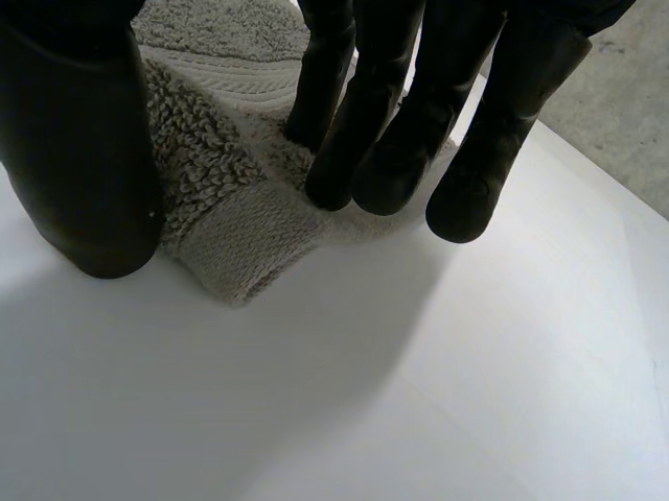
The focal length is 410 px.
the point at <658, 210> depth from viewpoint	531 mm
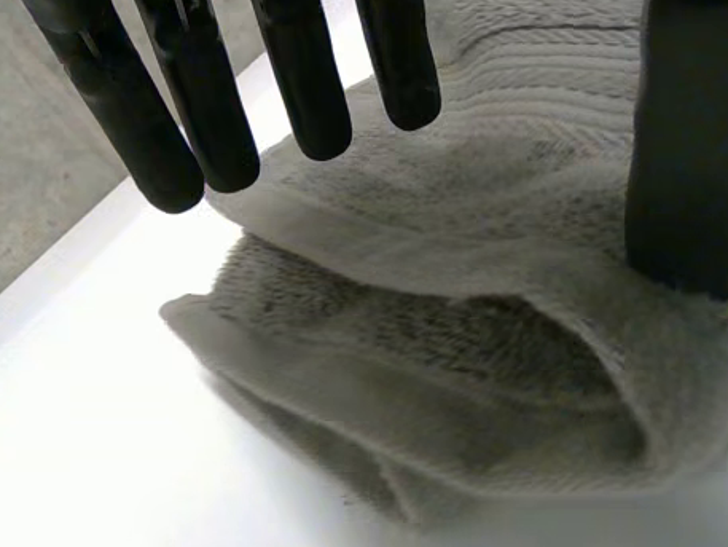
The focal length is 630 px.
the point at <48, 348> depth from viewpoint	395 mm
